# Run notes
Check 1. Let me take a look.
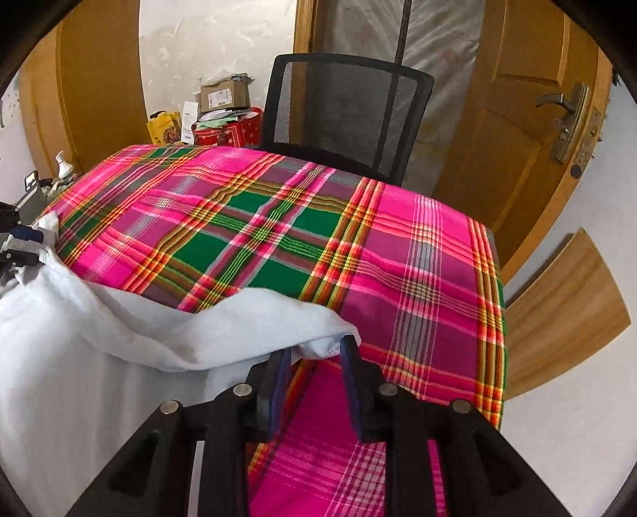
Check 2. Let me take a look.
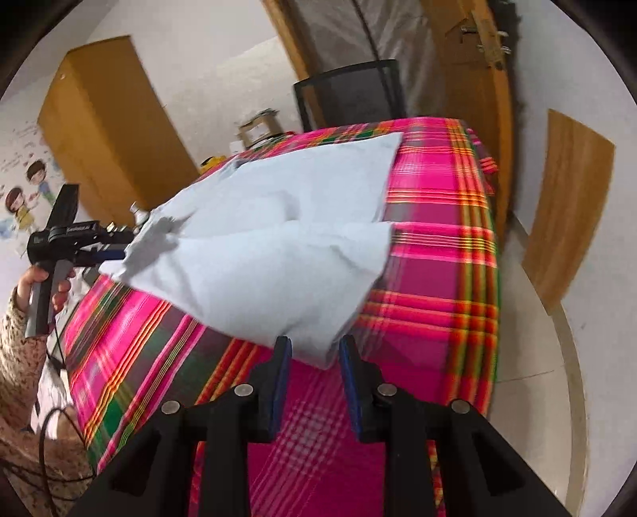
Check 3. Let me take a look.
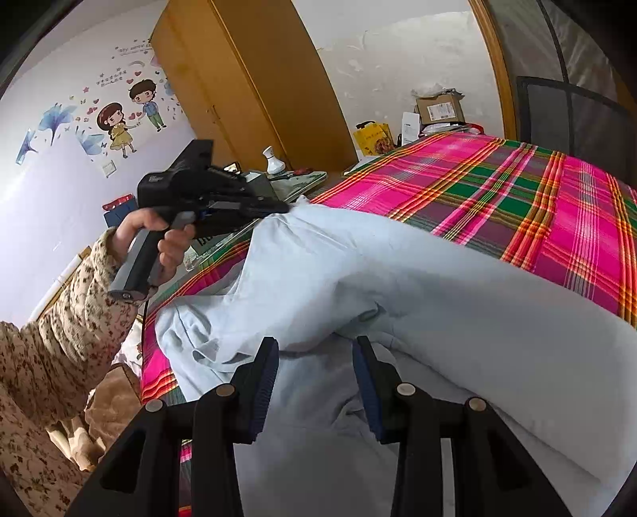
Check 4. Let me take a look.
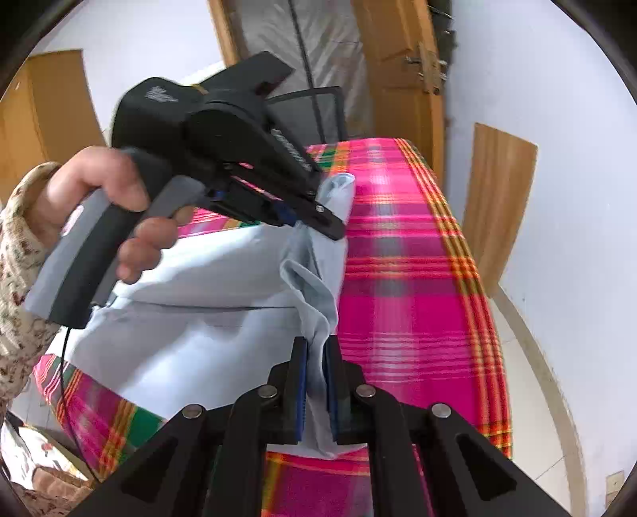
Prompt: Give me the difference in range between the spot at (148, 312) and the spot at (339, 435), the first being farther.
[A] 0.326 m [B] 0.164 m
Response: B

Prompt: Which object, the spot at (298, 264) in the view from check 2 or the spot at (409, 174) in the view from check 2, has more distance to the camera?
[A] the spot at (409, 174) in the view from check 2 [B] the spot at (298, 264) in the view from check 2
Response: A

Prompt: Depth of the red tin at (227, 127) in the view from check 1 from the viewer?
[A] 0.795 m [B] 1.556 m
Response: A

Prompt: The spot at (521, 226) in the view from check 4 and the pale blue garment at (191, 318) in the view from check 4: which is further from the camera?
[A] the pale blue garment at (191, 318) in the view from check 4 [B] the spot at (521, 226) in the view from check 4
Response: B

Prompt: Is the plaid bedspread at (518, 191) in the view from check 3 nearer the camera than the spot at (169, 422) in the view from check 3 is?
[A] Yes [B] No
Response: B

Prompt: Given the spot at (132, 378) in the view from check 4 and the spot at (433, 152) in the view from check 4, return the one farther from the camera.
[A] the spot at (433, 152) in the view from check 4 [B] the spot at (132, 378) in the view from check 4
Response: A

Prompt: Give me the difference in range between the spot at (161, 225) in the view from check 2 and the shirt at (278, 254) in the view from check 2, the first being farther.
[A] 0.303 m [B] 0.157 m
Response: B

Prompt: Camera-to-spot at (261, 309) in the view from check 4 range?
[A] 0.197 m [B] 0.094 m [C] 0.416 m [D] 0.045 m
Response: A

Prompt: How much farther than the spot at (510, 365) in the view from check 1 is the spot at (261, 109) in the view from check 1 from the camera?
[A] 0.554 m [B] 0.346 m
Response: B

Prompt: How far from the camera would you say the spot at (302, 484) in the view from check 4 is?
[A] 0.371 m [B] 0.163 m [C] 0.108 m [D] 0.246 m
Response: C

